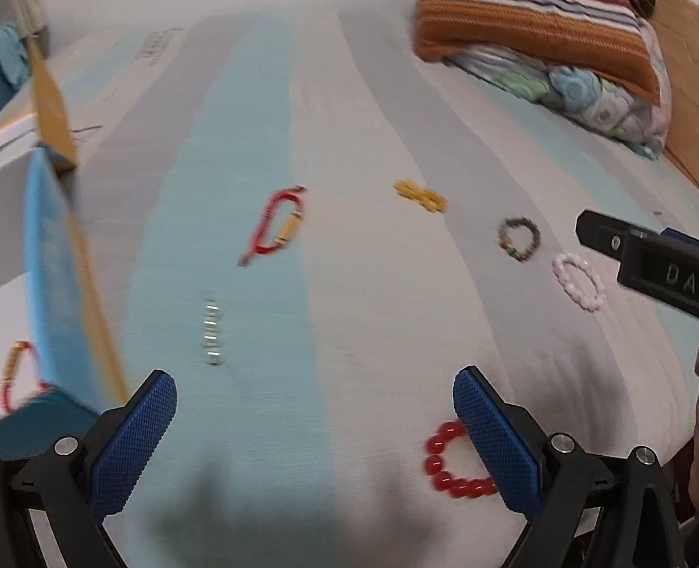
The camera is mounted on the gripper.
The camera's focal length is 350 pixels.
Along the camera's viewing axis, point (x=352, y=313) is 26.6cm out.
Point (x=249, y=211) is at a depth of 31.7cm.
From where the picture was taken, point (x=276, y=133) is about 42.1cm away.
Looking at point (x=359, y=556) and point (x=348, y=325), what sits nearer the lens is point (x=359, y=556).
In this image, the depth of point (x=368, y=149) is roughly 41.6cm.
The distance from the camera to point (x=516, y=297) is 29.8cm.
